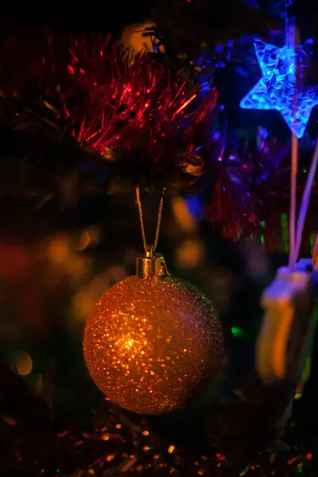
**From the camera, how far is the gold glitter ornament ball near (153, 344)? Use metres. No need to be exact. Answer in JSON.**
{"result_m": 0.26}

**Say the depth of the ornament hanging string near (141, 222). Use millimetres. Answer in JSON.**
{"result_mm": 287}

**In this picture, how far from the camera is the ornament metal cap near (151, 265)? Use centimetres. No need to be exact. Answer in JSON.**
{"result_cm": 28}

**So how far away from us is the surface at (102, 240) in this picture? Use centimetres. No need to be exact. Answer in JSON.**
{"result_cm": 35}

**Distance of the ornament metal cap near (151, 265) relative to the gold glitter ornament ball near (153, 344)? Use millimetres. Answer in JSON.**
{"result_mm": 36}

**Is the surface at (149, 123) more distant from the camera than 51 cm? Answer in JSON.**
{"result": false}

